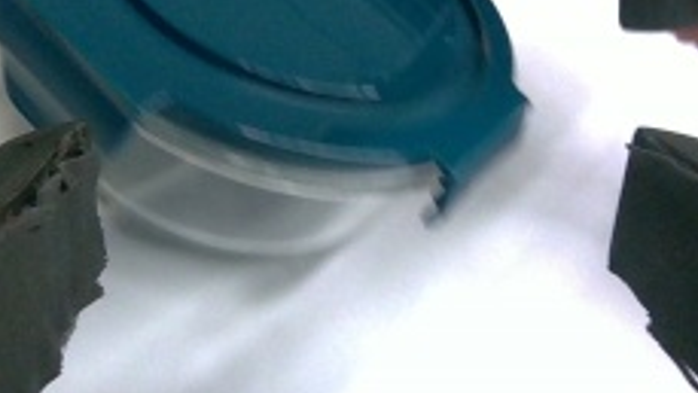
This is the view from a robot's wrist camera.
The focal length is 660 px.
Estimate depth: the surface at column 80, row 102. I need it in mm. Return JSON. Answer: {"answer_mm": 135}
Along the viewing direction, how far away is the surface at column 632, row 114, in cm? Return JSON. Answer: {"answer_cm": 38.8}
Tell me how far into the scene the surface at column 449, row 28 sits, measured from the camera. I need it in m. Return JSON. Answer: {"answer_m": 0.200}
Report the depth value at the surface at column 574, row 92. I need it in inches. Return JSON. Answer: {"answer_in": 14.8}
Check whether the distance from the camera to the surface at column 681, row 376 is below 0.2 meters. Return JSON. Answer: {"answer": false}
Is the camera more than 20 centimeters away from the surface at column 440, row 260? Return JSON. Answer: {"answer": true}
